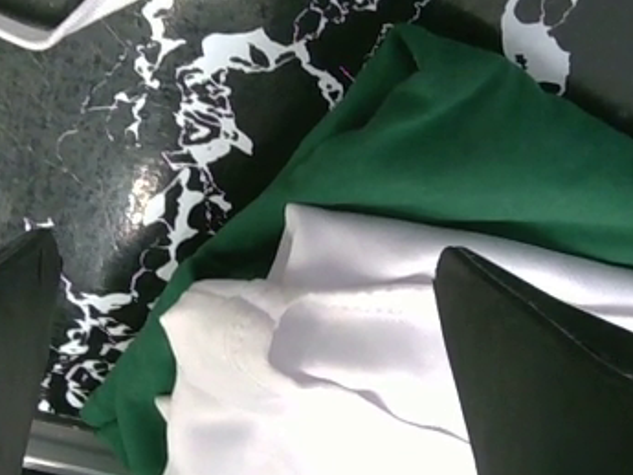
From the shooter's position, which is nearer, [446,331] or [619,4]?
[446,331]

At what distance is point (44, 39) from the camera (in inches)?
7.21

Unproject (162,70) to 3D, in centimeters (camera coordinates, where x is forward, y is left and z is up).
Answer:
(20.1, 4.4, 4.8)

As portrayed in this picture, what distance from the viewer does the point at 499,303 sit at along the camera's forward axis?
0.374ft

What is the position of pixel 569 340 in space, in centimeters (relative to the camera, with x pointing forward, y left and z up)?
(9.6, -3.2, -1.3)

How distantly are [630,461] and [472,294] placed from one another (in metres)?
0.052

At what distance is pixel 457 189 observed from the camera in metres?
0.196

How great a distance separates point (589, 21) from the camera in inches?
7.52

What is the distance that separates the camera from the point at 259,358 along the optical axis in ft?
0.661

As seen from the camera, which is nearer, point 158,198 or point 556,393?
point 556,393

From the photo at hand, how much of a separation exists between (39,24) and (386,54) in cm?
9.6

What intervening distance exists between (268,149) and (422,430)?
114 mm

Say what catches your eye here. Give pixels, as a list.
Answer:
- folded white-and-green cloth (424, 268)

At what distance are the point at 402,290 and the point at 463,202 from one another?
31 millimetres

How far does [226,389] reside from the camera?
0.229 m

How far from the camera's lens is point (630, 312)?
22.6cm

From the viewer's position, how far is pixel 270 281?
0.203 meters

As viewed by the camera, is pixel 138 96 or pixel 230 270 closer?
pixel 138 96
